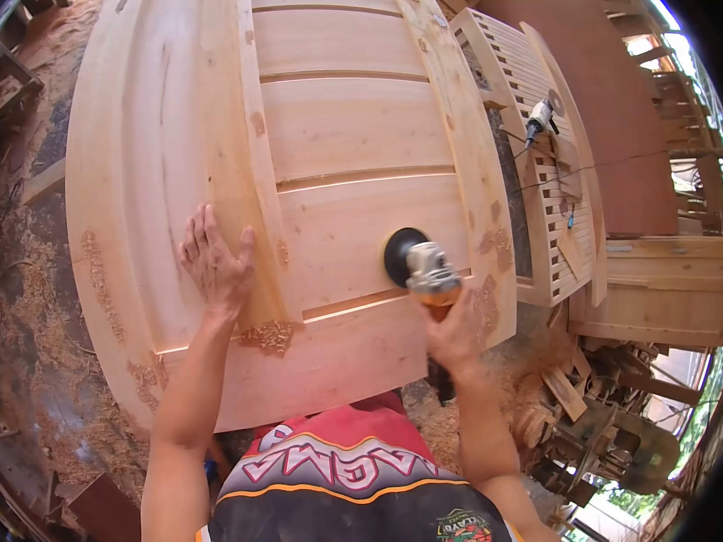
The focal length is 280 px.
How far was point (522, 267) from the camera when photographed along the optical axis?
6.603ft

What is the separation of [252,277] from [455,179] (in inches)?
16.88

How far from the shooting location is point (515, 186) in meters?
1.815

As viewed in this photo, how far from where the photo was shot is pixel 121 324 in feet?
1.089

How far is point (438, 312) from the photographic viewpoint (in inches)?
16.09

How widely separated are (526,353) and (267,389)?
224.0 centimetres

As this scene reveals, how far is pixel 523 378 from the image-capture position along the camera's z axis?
1960 mm

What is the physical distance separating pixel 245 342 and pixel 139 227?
0.266 m

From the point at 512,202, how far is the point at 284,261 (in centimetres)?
199.8

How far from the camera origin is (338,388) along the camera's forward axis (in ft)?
1.528

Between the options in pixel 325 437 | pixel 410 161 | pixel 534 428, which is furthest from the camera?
pixel 534 428

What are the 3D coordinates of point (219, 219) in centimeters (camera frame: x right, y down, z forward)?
(-21.7, -8.1, 38.2)

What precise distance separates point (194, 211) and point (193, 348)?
207mm

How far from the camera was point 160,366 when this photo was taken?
0.360 m

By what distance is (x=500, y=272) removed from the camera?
1.877ft

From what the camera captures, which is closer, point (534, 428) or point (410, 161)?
point (410, 161)

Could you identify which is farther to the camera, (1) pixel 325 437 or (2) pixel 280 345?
(2) pixel 280 345

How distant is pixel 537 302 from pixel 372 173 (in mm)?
1531

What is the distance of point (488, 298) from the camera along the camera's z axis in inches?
22.29

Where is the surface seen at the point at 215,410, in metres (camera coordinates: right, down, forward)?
(-0.199, 0.196, 0.313)

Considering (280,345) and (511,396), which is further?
(511,396)

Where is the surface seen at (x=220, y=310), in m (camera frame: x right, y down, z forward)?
(-0.197, 0.056, 0.350)

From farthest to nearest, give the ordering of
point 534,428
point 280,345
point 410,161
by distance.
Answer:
1. point 534,428
2. point 410,161
3. point 280,345
